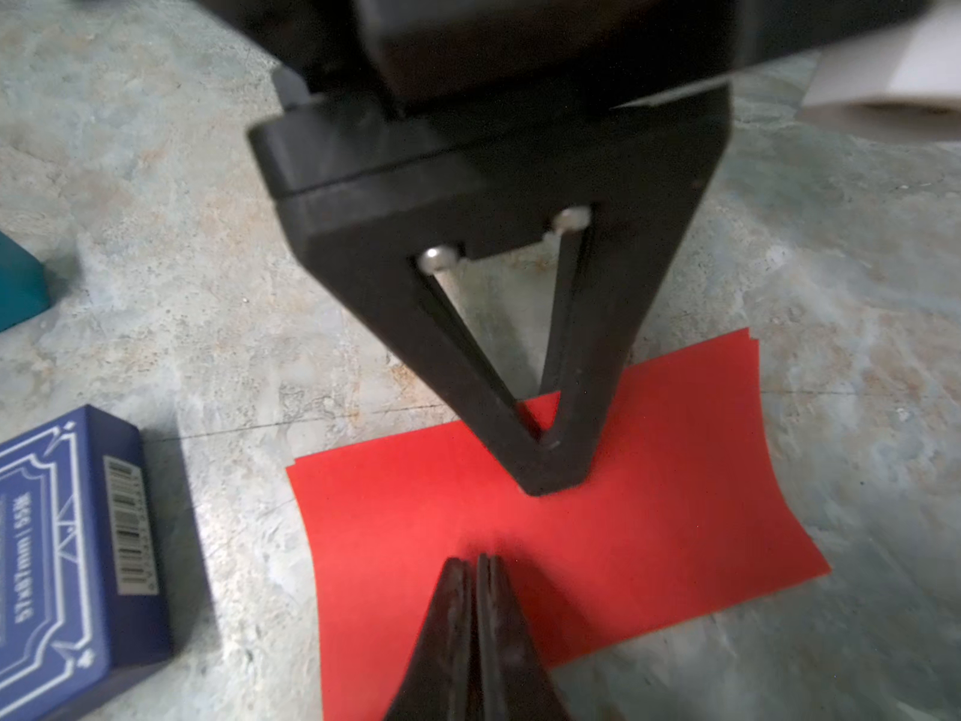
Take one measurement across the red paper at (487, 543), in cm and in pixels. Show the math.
Physical size ~ 12.0 cm
Opposite edges: (317, 595), (768, 458)
Apparent size = sqrt((768 - 317)**2 + (595 - 458)**2) = 471 px
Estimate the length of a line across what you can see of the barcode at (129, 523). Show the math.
Physical size ~ 3.2 cm
Opposite edges: (121, 460), (139, 594)
Apparent size = sqrt((139 - 121)**2 + (594 - 460)**2) = 135 px
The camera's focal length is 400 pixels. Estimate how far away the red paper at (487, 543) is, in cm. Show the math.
Depth = focal length * physical size / apparent size = 400 * 12.0 / 471 = 10.2 cm
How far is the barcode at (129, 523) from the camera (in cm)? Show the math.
Depth = focal length * physical size / apparent size = 400 * 3.2 / 135 = 9.5 cm
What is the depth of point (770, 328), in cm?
12.9
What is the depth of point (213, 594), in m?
0.10
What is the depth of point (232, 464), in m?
0.11
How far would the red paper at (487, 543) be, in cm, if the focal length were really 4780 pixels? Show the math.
Depth = focal length * physical size / apparent size = 4780 * 12.0 / 471 = 121.8 cm
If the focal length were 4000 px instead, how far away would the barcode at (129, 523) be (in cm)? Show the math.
Depth = focal length * physical size / apparent size = 4000 * 3.2 / 135 = 94.8 cm
